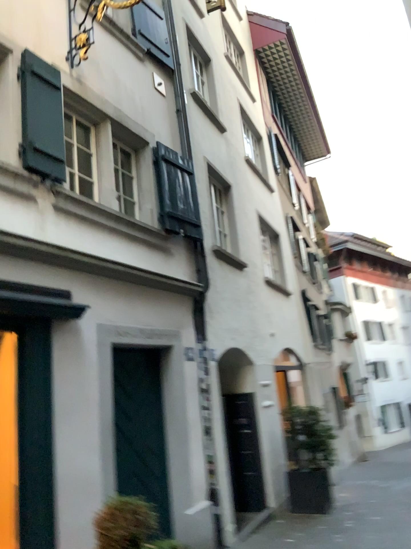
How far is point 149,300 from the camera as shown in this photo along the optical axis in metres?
4.96

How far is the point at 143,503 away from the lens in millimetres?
3326

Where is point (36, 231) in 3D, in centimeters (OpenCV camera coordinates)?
(-137, -30, 374)

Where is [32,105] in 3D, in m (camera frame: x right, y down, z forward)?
(-1.49, -1.41, 3.97)

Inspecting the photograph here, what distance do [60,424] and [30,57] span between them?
3145 mm

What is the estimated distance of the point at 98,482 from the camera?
3793mm

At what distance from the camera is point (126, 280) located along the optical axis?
468cm

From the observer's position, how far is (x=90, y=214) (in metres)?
4.40

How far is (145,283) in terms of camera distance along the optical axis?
16.2 ft

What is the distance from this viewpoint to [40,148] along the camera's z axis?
3910 millimetres

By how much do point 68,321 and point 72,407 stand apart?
69 cm

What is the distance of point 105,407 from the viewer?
406cm

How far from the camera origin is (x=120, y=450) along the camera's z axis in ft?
13.2

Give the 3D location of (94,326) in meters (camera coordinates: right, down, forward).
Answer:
(-0.99, 0.51, 4.12)

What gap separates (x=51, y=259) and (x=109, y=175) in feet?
4.96
